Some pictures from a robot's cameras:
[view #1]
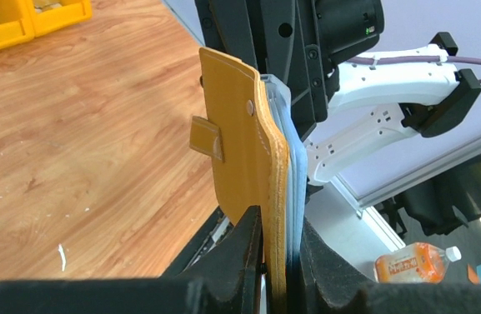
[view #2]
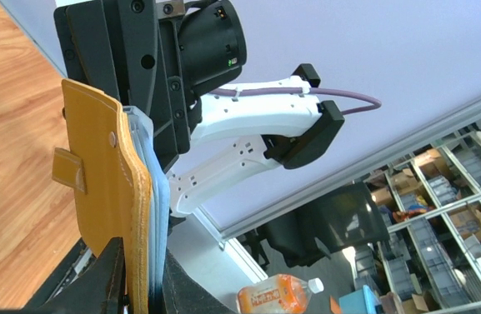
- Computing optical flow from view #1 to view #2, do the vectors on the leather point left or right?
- Left.
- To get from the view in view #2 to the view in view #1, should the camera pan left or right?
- Left.
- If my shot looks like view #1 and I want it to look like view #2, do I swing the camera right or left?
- Right.
